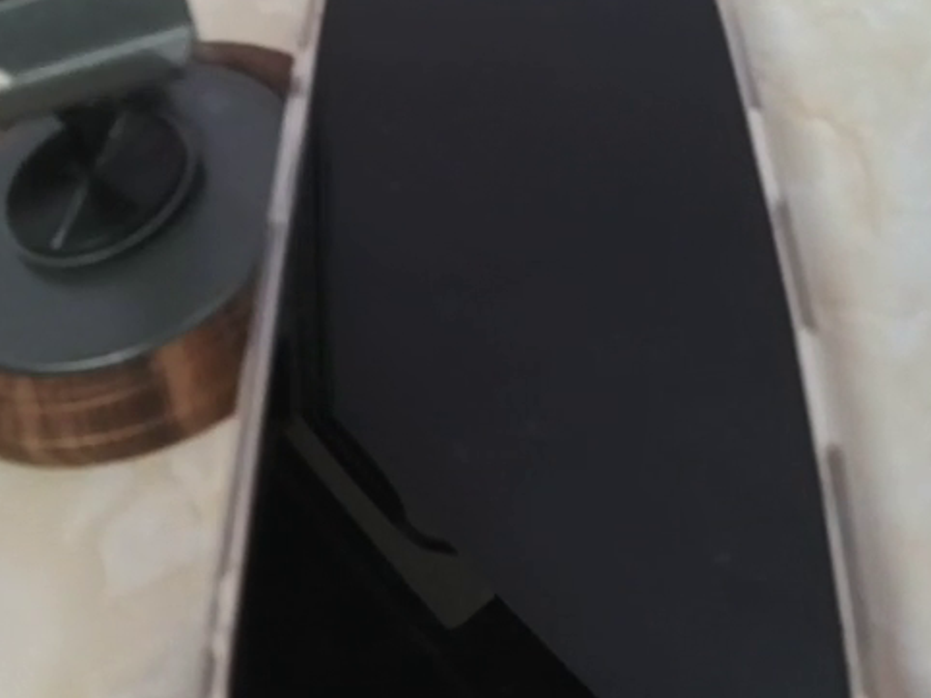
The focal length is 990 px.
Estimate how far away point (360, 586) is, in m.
0.111
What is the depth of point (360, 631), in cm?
10.8
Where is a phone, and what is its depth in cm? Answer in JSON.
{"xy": [532, 546], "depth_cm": 11.1}
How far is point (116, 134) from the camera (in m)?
0.166
